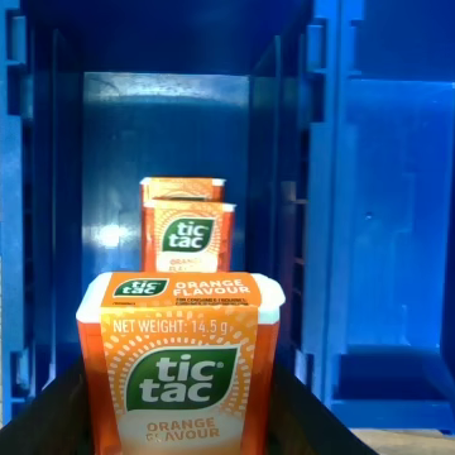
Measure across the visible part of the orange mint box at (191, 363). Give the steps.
Physical size ≈ 3.5 cm
Opposite edges: (85, 363), (272, 363)
Size in pixels = 272 - 85 = 187 px
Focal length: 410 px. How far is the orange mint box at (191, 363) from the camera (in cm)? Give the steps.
Distance from the camera = focal length · physical size / size in pixels = 410 · 3.5 / 187 = 7.7 cm
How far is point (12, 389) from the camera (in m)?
0.122
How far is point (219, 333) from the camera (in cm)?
7.4
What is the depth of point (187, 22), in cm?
13.8
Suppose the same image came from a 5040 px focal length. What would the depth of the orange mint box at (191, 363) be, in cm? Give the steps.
Distance from the camera = focal length · physical size / size in pixels = 5040 · 3.5 / 187 = 94.3 cm
